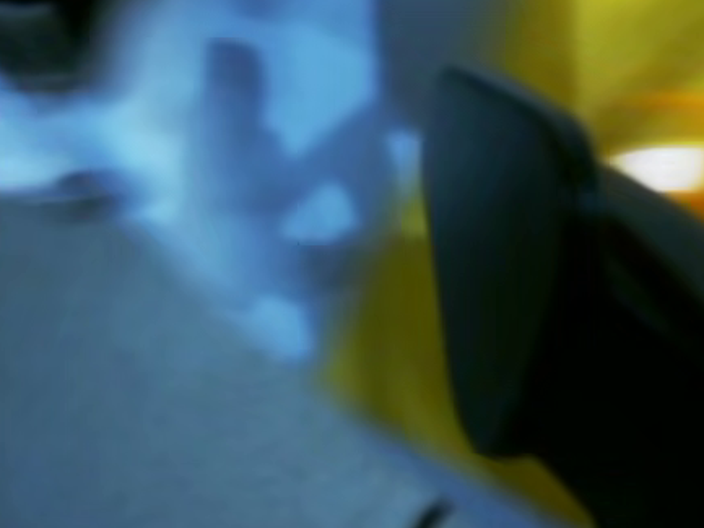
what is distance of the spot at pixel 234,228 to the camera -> I'd estimate 0.245 meters.
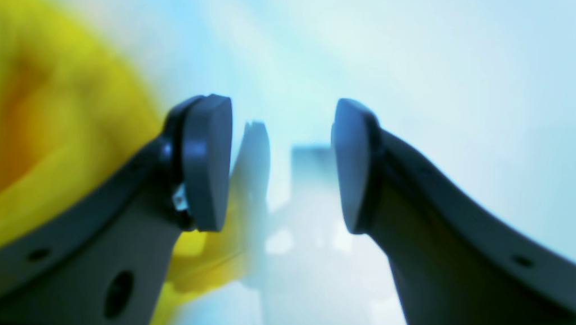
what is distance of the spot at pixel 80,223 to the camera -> I'd estimate 0.063 meters.
